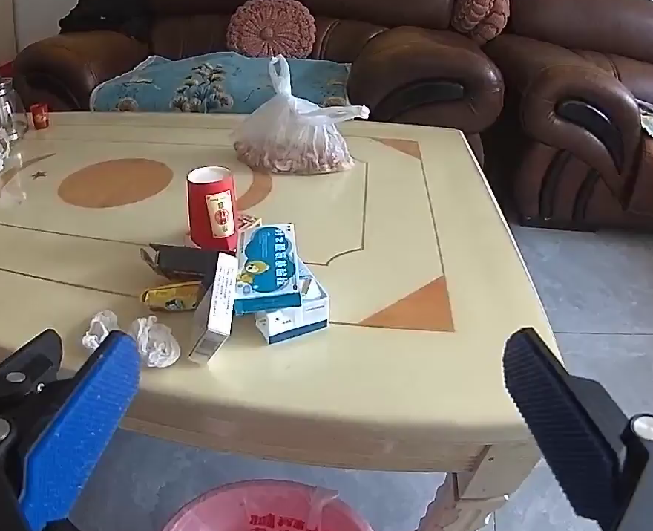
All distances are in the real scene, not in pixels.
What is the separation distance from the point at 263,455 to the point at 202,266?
0.654ft

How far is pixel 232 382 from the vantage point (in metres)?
0.399

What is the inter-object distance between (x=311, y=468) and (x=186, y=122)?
0.785 meters

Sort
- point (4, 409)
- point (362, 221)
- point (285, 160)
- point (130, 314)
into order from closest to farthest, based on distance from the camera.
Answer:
point (4, 409), point (130, 314), point (362, 221), point (285, 160)

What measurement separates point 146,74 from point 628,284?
1868mm

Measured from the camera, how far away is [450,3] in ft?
5.513

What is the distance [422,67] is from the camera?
1.262 m

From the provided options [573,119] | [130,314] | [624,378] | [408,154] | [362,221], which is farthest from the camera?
[573,119]

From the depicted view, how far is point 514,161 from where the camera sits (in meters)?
1.457

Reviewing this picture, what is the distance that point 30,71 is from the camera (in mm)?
1435

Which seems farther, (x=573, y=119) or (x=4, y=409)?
(x=573, y=119)

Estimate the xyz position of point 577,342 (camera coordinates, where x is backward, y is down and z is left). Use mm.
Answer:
(-1074, 223, -664)

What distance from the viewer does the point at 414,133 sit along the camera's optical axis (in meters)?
0.957

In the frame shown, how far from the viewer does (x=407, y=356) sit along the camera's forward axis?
0.432m

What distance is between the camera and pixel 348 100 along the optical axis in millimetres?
1370

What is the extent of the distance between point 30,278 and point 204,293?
0.257 m

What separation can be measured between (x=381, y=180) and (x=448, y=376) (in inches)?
16.60

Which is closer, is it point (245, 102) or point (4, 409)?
point (4, 409)

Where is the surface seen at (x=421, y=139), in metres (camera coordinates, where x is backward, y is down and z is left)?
(-0.919, -0.262, -0.200)

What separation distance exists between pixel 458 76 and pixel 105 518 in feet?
4.709

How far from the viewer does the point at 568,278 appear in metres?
1.302

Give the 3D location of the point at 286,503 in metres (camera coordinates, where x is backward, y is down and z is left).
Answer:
(-0.516, 0.301, 0.049)

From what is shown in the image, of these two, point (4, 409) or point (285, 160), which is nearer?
point (4, 409)
